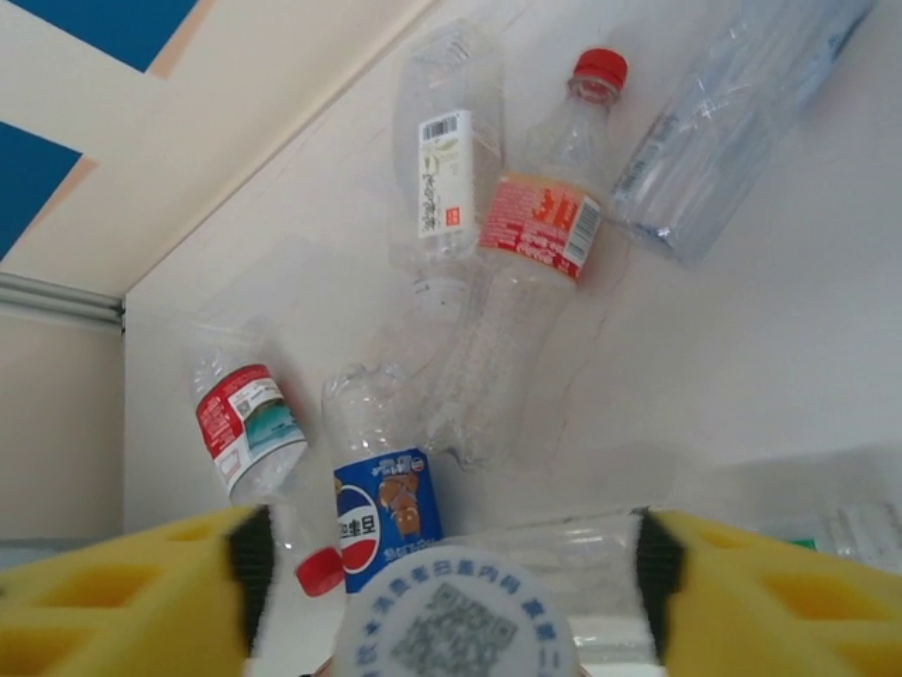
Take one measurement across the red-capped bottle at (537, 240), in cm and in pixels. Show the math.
Real size: about 24.0 cm
Endpoints: (461, 463), (603, 49)
Size in the image = sqrt((603 - 461)^2 + (463 - 49)^2) = 438 px
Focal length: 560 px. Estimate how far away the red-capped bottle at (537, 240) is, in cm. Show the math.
Distance from the camera = focal length * real size / size in the image = 560 * 24.0 / 438 = 30.7 cm
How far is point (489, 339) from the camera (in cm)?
29.9
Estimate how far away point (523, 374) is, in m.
0.32
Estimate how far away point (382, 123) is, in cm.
46.6
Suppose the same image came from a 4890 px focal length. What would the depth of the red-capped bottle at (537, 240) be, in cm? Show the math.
Distance from the camera = focal length * real size / size in the image = 4890 * 24.0 / 438 = 267.9 cm
